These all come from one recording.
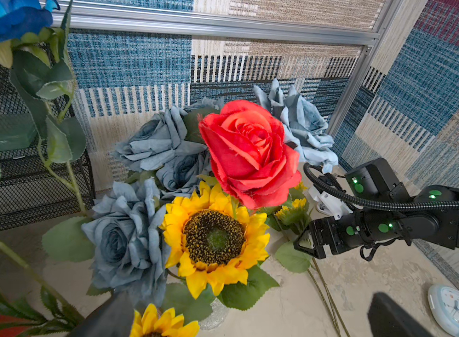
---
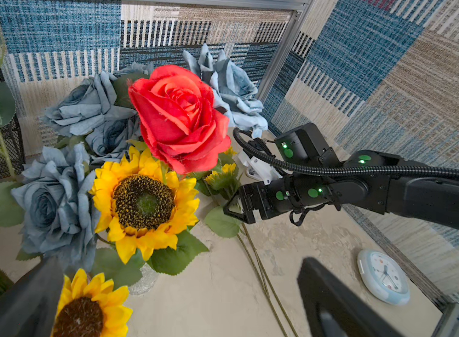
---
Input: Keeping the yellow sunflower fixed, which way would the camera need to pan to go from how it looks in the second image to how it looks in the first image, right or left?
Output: left
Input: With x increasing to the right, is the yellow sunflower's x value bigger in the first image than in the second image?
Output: yes
